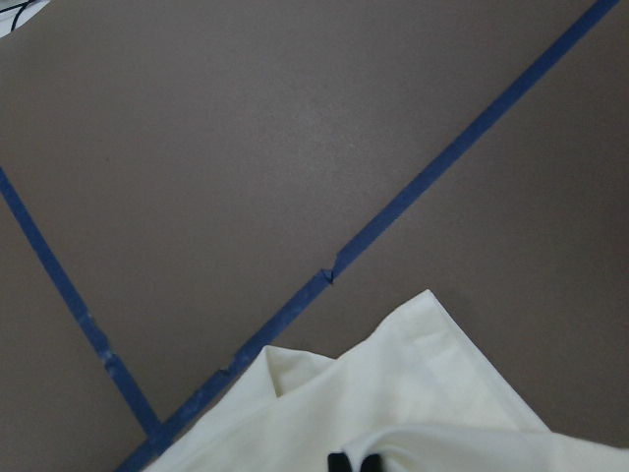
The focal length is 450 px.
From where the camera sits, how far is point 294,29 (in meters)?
0.338

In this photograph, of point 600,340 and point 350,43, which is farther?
point 350,43

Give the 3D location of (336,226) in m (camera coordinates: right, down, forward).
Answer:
(0.012, -0.005, 0.266)

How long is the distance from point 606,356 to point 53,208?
354 mm

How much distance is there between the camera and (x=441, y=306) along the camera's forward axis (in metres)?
0.229

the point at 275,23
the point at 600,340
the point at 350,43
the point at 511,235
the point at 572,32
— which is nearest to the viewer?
the point at 600,340

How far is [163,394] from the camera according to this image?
25.3 cm

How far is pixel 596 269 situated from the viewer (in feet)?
0.724

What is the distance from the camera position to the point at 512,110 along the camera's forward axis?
0.872 ft

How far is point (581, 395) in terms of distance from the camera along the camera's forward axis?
202 millimetres

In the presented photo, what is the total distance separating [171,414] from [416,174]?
7.56 inches

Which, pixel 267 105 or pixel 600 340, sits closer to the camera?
pixel 600 340

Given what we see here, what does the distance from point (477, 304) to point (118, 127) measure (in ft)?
0.931

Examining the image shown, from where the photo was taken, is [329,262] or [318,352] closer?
[318,352]

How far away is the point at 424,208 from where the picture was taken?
0.256m

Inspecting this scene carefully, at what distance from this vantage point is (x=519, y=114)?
264 mm

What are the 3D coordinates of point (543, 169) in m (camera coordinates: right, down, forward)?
(0.124, -0.035, 0.247)

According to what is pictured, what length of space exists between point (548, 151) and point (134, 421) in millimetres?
273

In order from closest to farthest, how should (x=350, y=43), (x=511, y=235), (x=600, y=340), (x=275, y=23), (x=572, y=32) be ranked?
(x=600, y=340)
(x=511, y=235)
(x=572, y=32)
(x=350, y=43)
(x=275, y=23)

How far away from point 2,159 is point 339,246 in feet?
0.965

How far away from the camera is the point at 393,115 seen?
286mm

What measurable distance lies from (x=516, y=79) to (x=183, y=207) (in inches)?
8.79

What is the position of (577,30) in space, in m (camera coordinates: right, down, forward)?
(0.159, -0.124, 0.275)
